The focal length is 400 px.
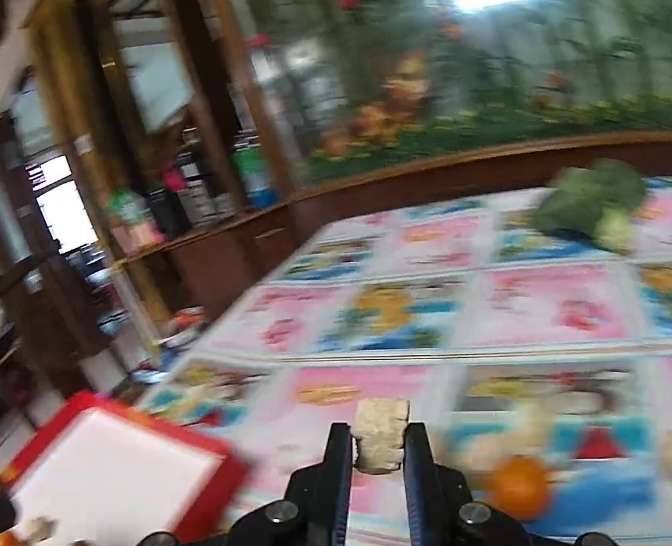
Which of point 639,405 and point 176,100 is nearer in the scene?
point 639,405

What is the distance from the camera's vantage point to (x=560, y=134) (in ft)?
3.464

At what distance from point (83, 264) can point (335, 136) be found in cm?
316.6

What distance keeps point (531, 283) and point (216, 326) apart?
13.64 inches

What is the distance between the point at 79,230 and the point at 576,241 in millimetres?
4653

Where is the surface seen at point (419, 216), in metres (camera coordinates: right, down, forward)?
(0.120, -0.084, 0.573)

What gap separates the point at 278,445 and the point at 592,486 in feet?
0.650

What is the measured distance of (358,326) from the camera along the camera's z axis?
369 mm

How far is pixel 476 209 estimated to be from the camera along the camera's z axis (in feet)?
1.693

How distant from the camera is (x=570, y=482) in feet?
0.490

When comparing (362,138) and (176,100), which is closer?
(362,138)

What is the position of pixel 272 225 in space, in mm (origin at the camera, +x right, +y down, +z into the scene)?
(-245, -185, 1533)

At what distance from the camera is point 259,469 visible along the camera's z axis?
0.238 m

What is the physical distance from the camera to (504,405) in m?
0.215

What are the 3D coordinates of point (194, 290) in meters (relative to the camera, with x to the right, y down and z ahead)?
(-0.649, 0.063, 1.760)

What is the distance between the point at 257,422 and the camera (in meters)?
0.286

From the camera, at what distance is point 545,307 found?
0.949 ft

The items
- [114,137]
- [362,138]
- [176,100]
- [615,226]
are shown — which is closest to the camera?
[615,226]

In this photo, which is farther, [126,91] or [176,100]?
[176,100]

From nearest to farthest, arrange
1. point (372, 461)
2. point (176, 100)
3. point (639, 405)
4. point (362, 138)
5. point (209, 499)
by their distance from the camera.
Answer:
point (372, 461) → point (639, 405) → point (209, 499) → point (362, 138) → point (176, 100)

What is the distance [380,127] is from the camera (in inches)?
51.12

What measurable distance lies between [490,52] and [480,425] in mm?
1236

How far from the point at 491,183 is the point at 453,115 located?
0.271 metres
